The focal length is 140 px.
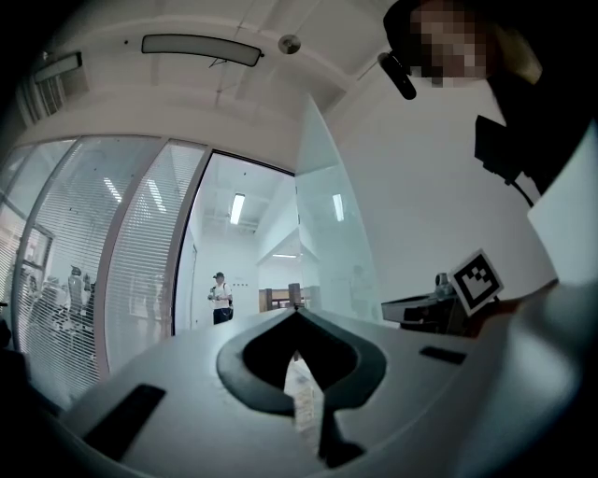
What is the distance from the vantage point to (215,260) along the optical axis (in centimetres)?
358.6

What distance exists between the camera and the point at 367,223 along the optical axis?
93.9 centimetres

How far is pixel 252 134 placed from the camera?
1.30 meters

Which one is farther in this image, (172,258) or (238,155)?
(238,155)

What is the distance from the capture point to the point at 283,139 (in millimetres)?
1544

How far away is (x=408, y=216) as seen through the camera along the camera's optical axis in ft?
2.24

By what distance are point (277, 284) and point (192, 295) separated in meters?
2.37

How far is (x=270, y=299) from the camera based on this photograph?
10.545 feet

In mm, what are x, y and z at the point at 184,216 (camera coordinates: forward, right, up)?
(743, -719, 145)

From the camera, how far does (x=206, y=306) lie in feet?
10.06

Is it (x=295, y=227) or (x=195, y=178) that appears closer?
(x=195, y=178)

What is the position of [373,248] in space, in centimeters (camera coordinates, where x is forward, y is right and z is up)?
(87.8, 50.2, -6.6)

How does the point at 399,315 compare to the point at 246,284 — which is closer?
the point at 399,315

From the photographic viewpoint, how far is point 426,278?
0.56 meters

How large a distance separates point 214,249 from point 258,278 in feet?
5.06

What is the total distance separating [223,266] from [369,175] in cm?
400.6

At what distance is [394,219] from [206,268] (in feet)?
13.62
